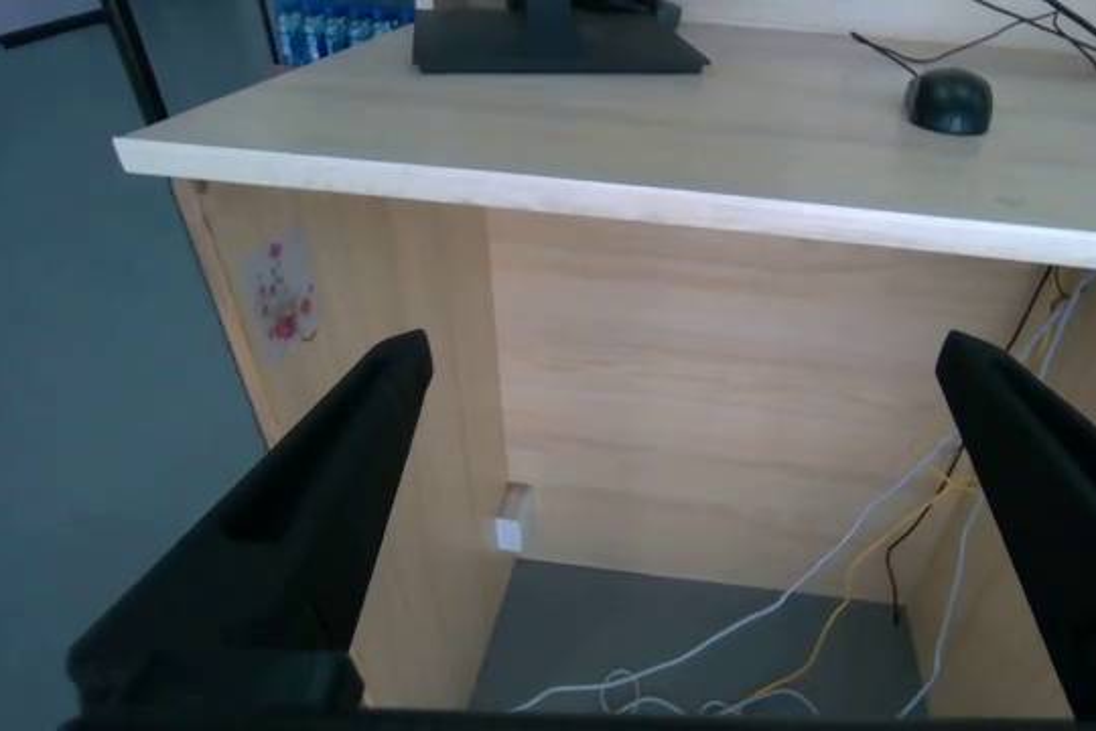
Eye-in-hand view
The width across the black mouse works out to 2.1 in.
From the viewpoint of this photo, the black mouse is 16.6 in away.
